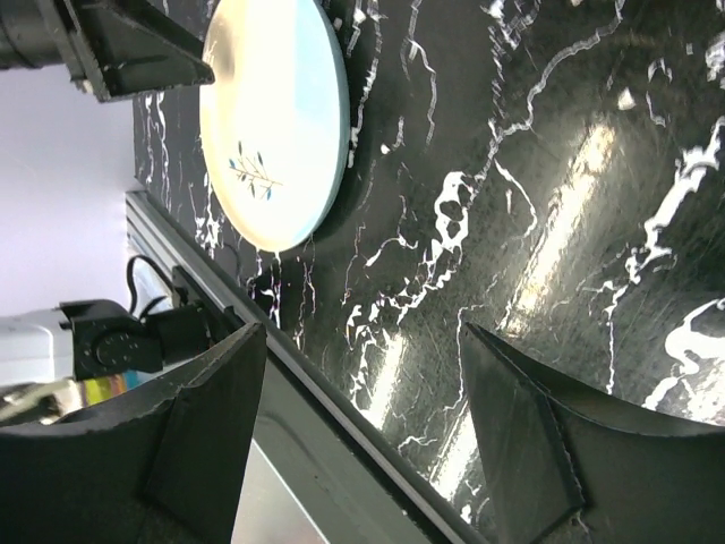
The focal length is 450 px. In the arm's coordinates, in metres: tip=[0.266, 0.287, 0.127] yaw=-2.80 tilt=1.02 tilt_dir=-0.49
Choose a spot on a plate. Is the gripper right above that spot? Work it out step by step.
Plate: pixel (275, 107)
Where the gripper would land: (527, 285)
Gap right in the image: about -0.214 m
Gap up in the image: about 0.112 m
Image right, in the arm's axes = (cos(yaw), sin(yaw)) = (cos(-2.80), sin(-2.80)) = (-0.942, -0.335)
Image up, in the arm's axes = (-sin(yaw), cos(yaw)) = (0.335, -0.942)
Move = gap right * image right + gap up * image up = -0.214 * (-0.942, -0.335) + 0.112 * (0.335, -0.942) = (0.239, -0.034) m
Target = tip + move = (0.266, 0.287) + (0.239, -0.034) = (0.505, 0.253) m
Distance to move = sqrt(0.239^2 + (-0.034)^2) = 0.241 m
Lined up (within 0.02 m)? 0.241 >= 0.02, so no
